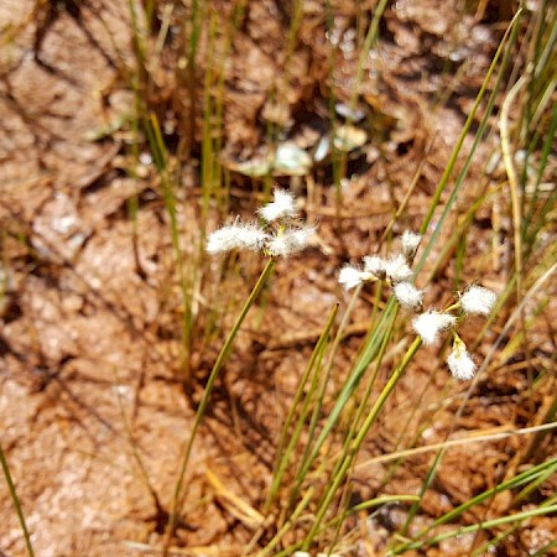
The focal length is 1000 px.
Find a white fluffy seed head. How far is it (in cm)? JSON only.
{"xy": [237, 238], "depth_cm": 26.7}
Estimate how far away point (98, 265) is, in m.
0.464
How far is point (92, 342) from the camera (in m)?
0.437
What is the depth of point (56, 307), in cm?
44.4
